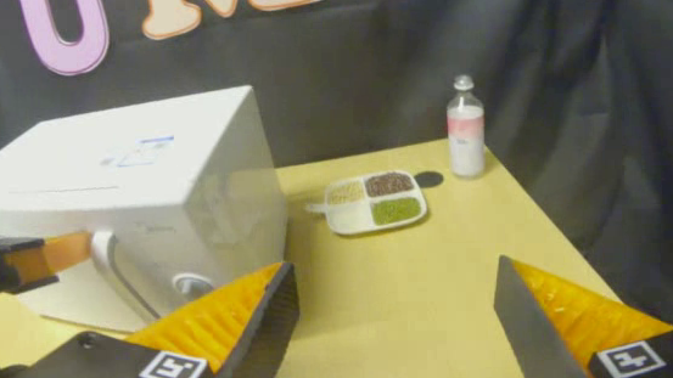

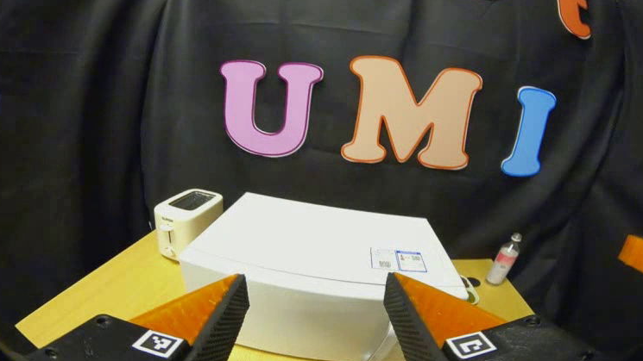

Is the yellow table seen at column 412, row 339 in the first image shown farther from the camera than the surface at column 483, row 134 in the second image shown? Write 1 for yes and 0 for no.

0

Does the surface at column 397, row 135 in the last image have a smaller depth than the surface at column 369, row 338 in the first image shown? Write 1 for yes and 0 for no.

0

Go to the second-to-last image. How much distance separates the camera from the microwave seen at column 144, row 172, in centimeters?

~32.2 centimeters

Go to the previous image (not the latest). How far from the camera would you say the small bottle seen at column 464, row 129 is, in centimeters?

~55.8 centimeters

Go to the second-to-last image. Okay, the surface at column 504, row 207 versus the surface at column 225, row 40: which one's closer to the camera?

The surface at column 504, row 207

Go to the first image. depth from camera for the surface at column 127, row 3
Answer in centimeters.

~56.0 centimeters

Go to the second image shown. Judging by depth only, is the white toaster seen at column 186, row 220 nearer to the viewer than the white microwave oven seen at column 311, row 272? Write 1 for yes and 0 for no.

0

